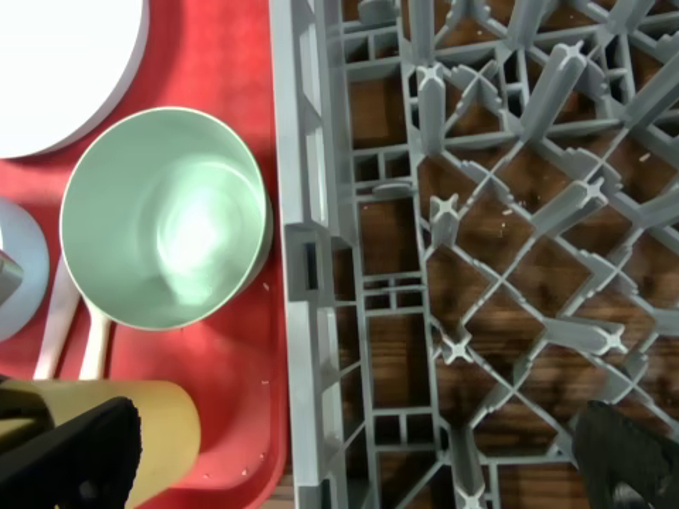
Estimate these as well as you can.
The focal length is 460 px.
How far back from the lens is the point at (253, 249)? Tell me briefly.

The point at (253, 249) has a depth from the camera of 27 centimetres.

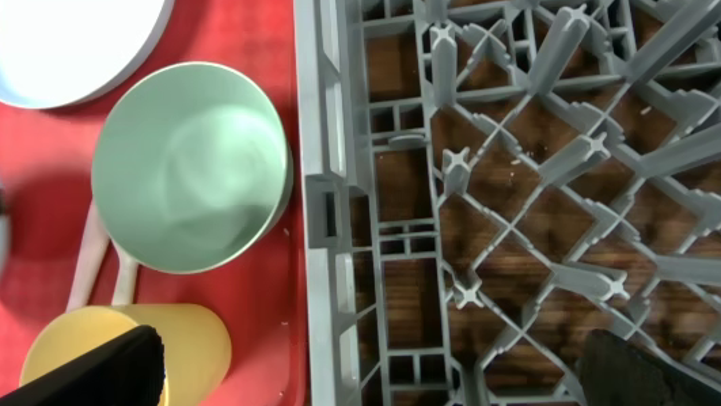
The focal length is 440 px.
How far back from the lens is the point at (59, 295)? Tell me briefly.

The point at (59, 295) has a depth from the camera of 31 centimetres.

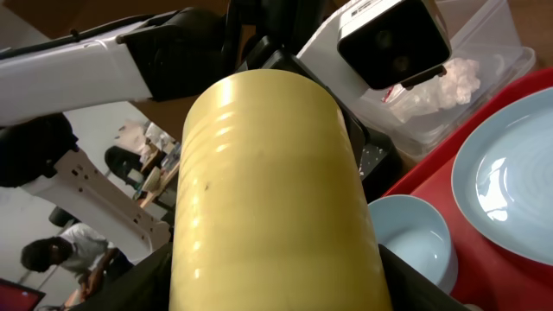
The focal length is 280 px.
How far back from the lens is the point at (391, 45)? Tell me briefly.

The point at (391, 45) has a depth from the camera of 14 centimetres.

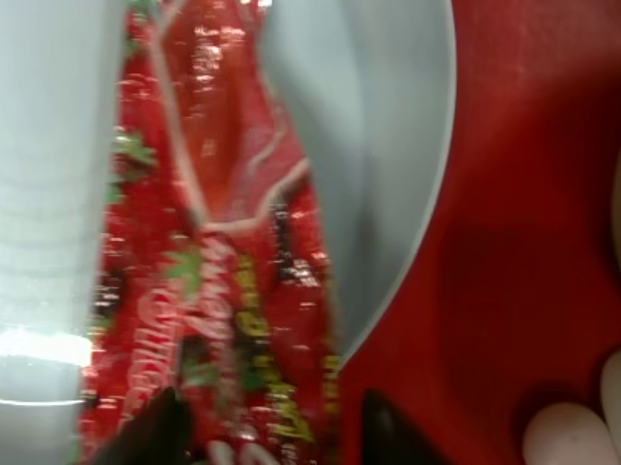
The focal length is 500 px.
How far back from the lens is the point at (469, 197)? Tell me briefly.

The point at (469, 197) has a depth from the camera of 13 centimetres.

